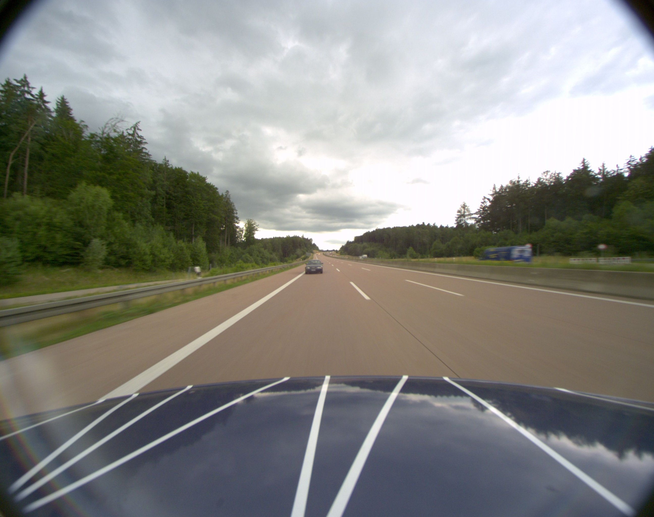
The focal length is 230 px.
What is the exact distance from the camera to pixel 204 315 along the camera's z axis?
23.3 feet

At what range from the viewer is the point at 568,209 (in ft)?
247

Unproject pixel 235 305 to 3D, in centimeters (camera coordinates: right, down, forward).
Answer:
(-347, 165, 858)

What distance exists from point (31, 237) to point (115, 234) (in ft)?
29.7

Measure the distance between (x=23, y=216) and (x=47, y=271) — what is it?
638cm

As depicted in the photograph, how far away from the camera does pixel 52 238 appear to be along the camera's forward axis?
26.4m

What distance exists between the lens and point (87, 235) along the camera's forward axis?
102 feet

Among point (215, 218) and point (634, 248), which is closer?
point (634, 248)

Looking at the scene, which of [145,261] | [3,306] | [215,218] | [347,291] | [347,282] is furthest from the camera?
[215,218]

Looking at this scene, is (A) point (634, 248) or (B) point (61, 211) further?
(A) point (634, 248)

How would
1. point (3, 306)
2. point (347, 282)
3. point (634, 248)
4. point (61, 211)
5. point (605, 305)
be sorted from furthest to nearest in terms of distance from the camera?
point (634, 248) → point (61, 211) → point (3, 306) → point (347, 282) → point (605, 305)

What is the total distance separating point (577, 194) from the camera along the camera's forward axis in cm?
7137

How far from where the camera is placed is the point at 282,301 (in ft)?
29.7

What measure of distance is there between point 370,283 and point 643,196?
84997 millimetres

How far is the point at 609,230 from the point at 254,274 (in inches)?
2615

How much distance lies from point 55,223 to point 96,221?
213 inches

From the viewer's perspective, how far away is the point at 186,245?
58.2 m

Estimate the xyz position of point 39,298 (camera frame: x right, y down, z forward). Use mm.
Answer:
(-26227, 3384, 20860)

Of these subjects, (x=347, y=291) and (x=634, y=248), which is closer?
(x=347, y=291)

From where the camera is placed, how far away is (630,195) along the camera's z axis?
56.0 metres

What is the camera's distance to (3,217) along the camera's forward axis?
81.1ft

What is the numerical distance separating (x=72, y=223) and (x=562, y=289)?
45.9m

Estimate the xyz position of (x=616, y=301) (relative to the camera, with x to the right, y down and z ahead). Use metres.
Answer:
(9.25, 1.29, 7.38)
